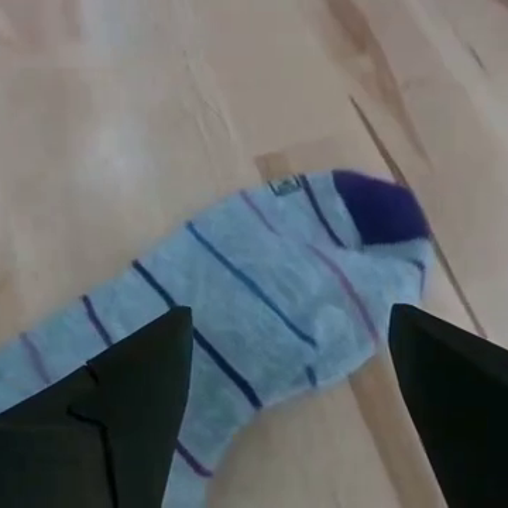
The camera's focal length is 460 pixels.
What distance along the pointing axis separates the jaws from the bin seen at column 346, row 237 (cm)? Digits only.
no bin in this image
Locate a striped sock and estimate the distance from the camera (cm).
column 234, row 318, 13.8cm
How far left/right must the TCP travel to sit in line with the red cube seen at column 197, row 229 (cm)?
no red cube visible
